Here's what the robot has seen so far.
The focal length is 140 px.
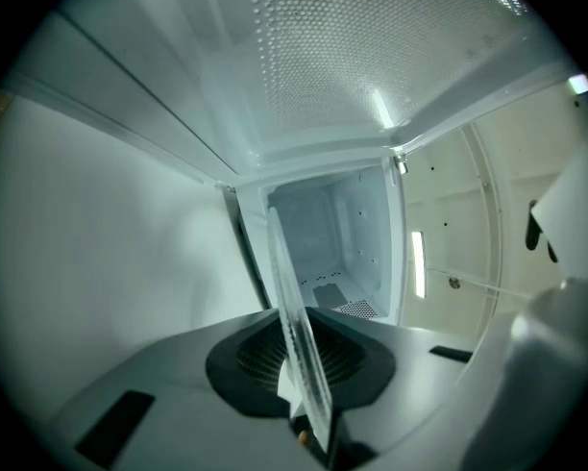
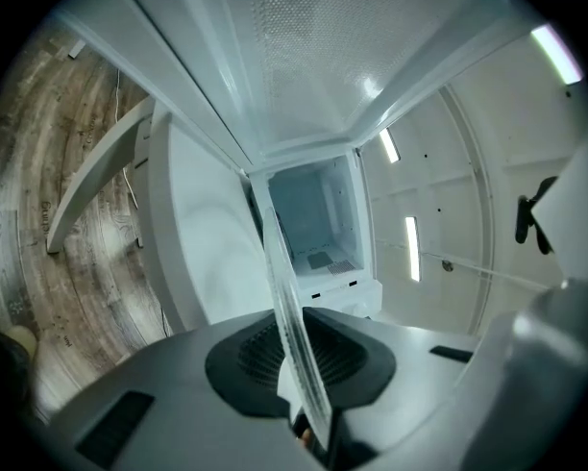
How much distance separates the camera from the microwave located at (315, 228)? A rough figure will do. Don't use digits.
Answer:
Fifty-six centimetres.
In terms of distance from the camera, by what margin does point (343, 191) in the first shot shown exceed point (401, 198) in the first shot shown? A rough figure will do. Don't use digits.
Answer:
Sixteen centimetres.
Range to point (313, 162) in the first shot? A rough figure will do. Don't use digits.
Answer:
Fourteen centimetres.
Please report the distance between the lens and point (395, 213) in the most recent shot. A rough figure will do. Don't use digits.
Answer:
Three hundred seventeen centimetres.
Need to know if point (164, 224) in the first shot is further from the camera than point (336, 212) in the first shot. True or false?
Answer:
False.
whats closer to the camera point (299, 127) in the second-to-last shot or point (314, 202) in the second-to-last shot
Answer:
Point (299, 127) in the second-to-last shot.
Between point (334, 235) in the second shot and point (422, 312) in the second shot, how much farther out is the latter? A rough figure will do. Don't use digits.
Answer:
One hundred sixty-eight centimetres.
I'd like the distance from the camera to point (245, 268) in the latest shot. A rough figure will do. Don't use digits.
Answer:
Nineteen centimetres.
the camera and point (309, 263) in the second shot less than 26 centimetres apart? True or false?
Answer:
False.
